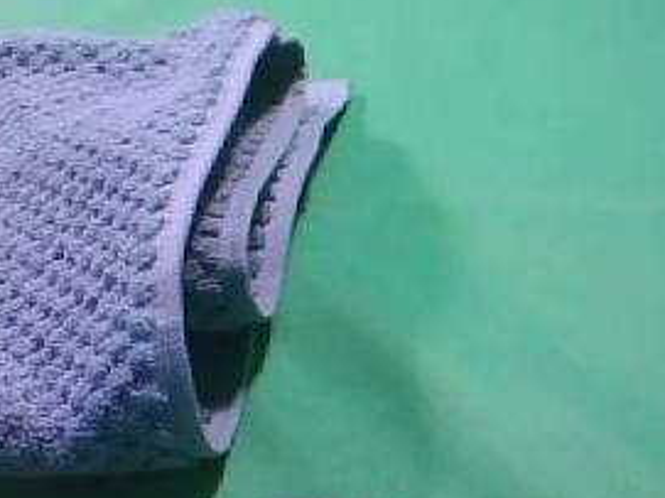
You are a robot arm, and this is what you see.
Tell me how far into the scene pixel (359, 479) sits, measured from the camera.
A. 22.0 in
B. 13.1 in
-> B. 13.1 in
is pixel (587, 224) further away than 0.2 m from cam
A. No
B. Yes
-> B. Yes
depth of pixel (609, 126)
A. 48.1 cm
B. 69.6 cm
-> A. 48.1 cm
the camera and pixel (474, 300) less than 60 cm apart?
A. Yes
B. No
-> A. Yes
